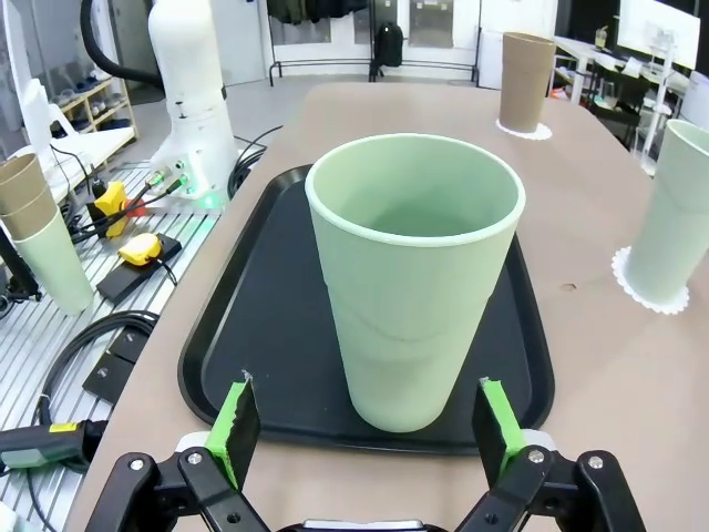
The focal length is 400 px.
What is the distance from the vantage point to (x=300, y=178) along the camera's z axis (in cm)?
46.3

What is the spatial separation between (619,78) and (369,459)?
288.4 centimetres

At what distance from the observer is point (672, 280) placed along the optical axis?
286 mm

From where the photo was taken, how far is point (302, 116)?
636mm

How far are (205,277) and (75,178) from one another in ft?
2.169

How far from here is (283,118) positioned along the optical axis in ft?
9.157

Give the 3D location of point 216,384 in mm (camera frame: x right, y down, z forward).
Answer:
(-98, 74, 264)

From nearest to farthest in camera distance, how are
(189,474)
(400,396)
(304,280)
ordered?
(189,474)
(400,396)
(304,280)

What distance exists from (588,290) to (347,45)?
3680 millimetres

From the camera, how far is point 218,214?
679mm

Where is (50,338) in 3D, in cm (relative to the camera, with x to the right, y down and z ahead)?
(-46.0, 9.2, 47.6)

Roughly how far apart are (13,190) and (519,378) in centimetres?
58.2

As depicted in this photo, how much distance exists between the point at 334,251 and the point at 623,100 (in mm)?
2990

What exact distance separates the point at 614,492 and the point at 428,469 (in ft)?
0.548

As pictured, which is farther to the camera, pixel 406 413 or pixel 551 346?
pixel 551 346

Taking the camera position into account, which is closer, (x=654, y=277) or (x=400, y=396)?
(x=400, y=396)

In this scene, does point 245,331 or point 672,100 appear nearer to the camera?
point 245,331

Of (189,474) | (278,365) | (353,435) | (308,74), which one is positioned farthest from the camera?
(308,74)

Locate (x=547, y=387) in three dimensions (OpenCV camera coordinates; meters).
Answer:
(0.127, 0.073, 0.240)

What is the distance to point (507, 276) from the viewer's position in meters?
0.332

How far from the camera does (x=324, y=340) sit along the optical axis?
291 millimetres

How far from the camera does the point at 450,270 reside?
12.9 centimetres

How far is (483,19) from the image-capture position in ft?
10.571
